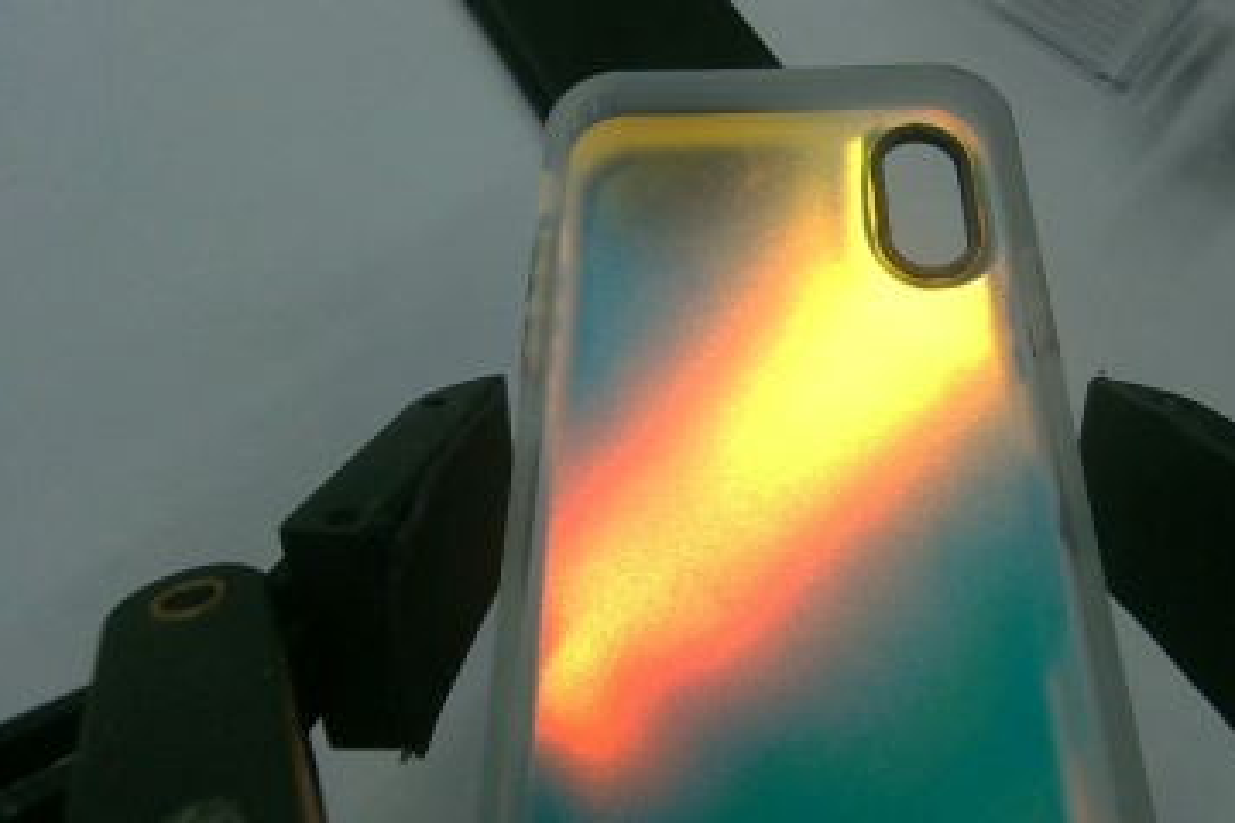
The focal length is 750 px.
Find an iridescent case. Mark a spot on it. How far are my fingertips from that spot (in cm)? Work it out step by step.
Where the fingertips would meet: pixel (783, 424), depth ≈ 11.2 cm
Iridescent case: pixel (804, 642), depth ≈ 7.8 cm
Ahead = object depth - fingertip depth = 7.8 - 11.2 = -3.4 cm
Right of the fingertips ≈ -0.1 cm
Down from the fingertips ≈ 2.2 cm
Straight-line distance = sqrt(ahead^2 + right^2 + down^2) = sqrt((-3.4)^2 + (-0.1)^2 + 2.2^2) = 4.1 cm
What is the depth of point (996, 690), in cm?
7.7
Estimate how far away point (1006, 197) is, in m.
0.10
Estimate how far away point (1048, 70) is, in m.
0.27
